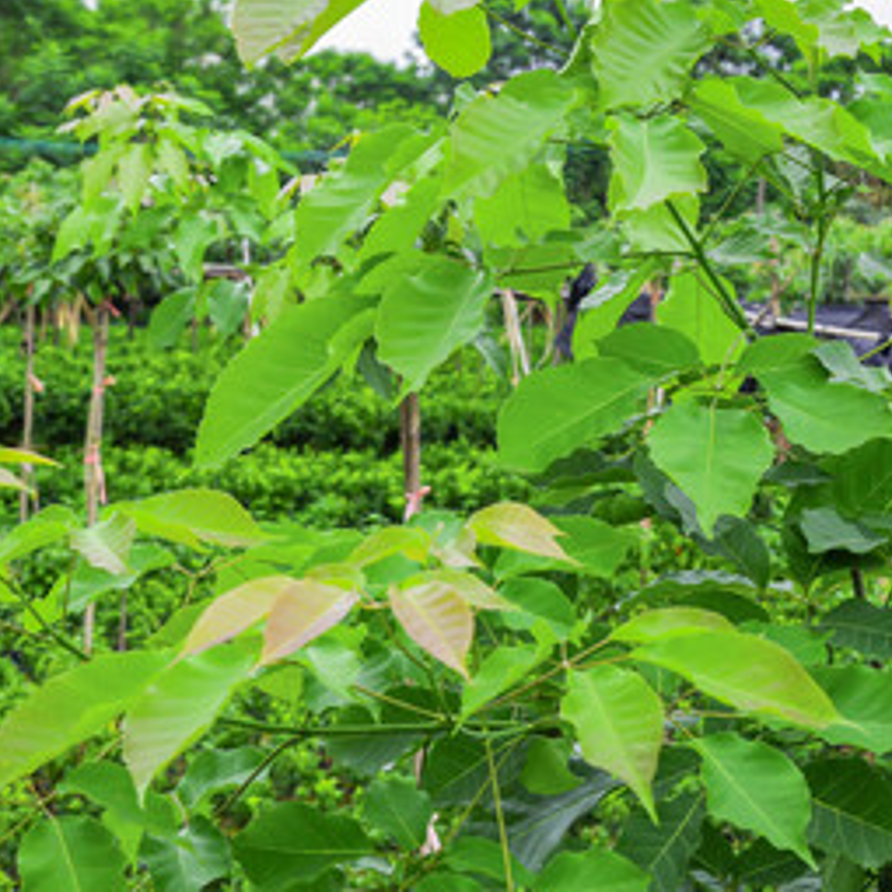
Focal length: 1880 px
* **depth offset the spot at (568, 386) relative to the spot at (603, 701):** 0.26 m.
* **further back: the wooden stake at pixel (96, 449) or the spot at (564, 418):** The wooden stake at pixel (96, 449).
* **camera depth of the spot at (320, 348):** 1.47 m.
